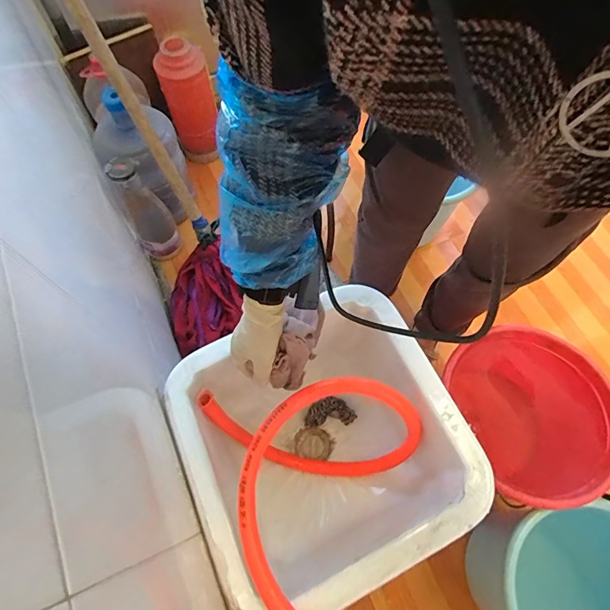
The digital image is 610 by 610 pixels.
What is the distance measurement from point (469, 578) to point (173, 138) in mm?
1149

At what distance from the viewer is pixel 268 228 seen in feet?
1.289

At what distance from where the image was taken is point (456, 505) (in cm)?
51.6

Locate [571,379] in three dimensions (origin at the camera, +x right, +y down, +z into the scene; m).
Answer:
(0.588, 0.163, 0.882)

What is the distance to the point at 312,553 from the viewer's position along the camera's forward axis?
2.044 ft

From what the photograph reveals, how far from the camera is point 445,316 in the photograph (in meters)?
0.840

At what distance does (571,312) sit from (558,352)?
25.02 inches

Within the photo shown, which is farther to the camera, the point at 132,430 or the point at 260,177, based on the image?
the point at 132,430

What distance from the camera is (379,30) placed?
18.1 centimetres

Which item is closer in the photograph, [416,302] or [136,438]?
[136,438]

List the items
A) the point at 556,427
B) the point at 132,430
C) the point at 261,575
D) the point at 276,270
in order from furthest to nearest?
the point at 556,427, the point at 132,430, the point at 261,575, the point at 276,270

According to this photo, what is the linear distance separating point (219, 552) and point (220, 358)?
251 millimetres

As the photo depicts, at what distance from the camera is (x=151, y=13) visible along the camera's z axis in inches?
42.65

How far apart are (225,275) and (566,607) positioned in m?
0.938

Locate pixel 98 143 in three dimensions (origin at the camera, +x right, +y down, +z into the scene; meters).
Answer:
(-0.481, -0.375, 0.930)

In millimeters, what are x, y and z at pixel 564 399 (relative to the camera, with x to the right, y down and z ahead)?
(566, 207, 873)

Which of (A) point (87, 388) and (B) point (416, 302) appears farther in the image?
(B) point (416, 302)

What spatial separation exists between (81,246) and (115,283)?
0.131 m

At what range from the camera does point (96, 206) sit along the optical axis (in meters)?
0.932

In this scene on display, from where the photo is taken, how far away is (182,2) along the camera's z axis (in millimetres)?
1131

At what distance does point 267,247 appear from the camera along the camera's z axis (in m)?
0.400

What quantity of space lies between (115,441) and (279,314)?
0.307m

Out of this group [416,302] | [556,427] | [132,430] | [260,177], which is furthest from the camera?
[416,302]
